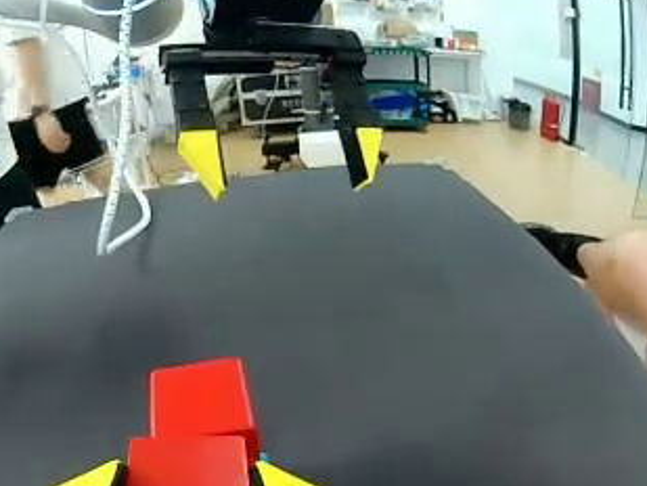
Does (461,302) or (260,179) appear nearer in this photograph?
(461,302)

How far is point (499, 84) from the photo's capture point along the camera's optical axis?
4.54m

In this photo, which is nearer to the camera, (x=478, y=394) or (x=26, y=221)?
(x=478, y=394)

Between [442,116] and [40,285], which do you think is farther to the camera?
[442,116]

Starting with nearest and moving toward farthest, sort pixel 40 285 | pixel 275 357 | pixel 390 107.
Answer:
pixel 275 357 → pixel 40 285 → pixel 390 107

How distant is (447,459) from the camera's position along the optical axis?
8.92 inches

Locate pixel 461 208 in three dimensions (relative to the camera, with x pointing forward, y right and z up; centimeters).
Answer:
(53.1, 17.3, 4.6)

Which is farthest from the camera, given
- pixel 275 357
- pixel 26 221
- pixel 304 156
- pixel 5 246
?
pixel 304 156

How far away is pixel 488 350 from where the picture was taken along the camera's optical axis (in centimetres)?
30.9

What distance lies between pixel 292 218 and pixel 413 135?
3.60 m

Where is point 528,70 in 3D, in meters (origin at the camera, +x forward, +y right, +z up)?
(4.324, 2.390, 1.945)

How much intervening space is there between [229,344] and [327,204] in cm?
26.4

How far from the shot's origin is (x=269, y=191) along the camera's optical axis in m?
0.57

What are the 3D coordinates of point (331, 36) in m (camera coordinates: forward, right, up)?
(0.281, 0.013, 0.141)

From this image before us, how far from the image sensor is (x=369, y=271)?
405 millimetres

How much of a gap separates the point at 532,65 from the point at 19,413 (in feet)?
17.11

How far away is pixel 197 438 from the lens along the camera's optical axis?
97 mm

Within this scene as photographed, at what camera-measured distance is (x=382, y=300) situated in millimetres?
364

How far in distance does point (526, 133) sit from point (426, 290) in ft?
14.69

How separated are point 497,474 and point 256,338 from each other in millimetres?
196

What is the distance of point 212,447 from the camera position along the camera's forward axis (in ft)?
0.31

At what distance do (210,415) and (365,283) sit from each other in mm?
282

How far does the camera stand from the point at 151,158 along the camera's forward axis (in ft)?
11.20
